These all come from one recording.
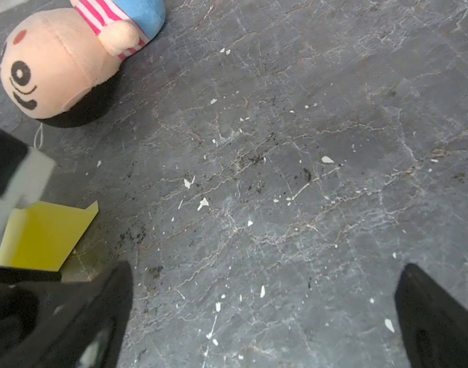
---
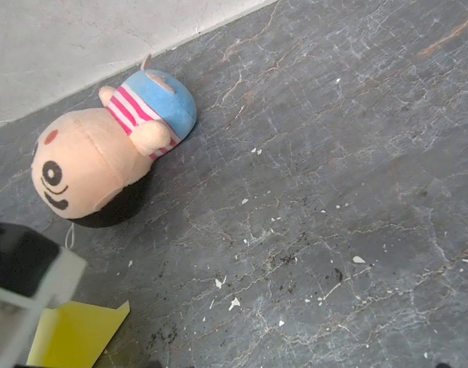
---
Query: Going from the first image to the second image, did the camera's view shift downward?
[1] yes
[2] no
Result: 2
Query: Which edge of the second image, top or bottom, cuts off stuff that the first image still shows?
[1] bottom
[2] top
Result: 1
